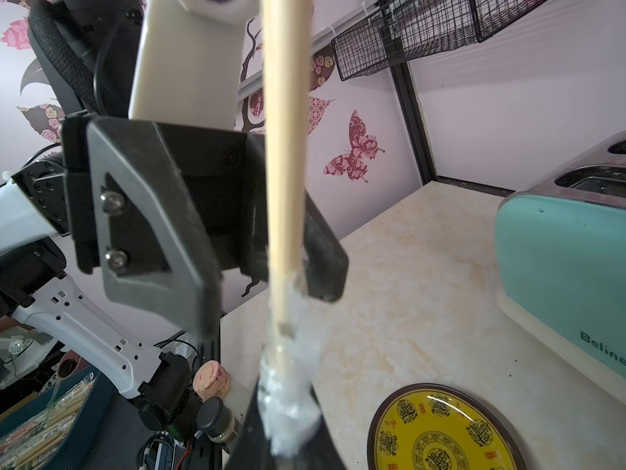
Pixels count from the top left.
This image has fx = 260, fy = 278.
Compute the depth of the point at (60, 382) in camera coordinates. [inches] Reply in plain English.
Roughly 25.1 inches from the viewpoint.
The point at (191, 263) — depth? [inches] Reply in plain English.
2.3 inches, roughly.
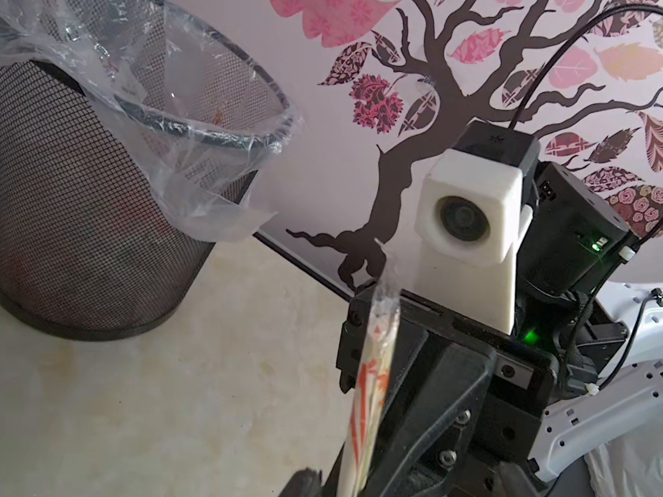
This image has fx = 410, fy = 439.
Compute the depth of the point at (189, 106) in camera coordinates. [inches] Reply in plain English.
Roughly 19.9 inches from the viewpoint.
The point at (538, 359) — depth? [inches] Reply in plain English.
6.9 inches, roughly.
